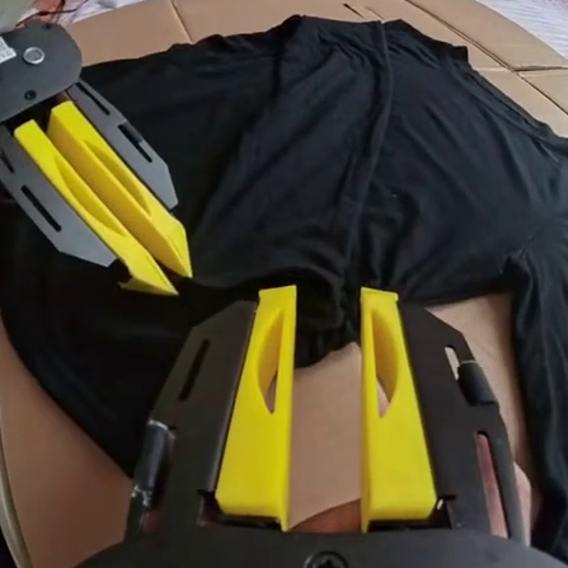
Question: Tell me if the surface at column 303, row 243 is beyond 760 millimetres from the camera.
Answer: no

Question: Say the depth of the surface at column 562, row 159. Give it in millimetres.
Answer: 402 millimetres

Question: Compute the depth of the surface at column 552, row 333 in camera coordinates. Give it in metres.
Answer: 0.262 metres

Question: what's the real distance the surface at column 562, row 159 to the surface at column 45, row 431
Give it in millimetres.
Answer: 689 millimetres

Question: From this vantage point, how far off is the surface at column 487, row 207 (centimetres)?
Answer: 34.2 centimetres

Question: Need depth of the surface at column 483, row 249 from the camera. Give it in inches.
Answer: 12.0 inches

